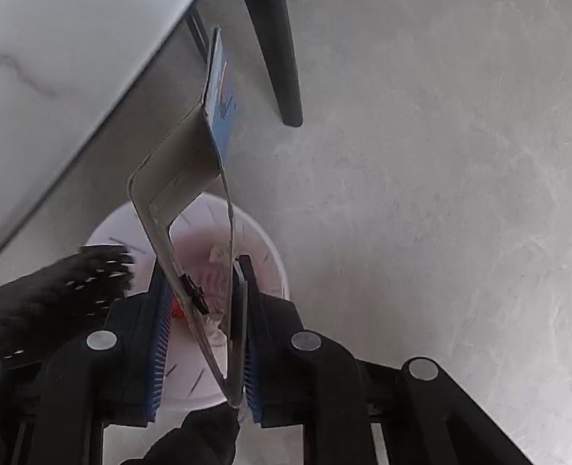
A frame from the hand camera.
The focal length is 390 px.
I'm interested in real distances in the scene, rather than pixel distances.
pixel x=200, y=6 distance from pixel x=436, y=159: 82 cm
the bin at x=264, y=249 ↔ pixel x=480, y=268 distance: 73 cm
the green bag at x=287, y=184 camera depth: No green bag in view
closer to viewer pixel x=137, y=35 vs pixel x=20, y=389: Pixel x=20, y=389
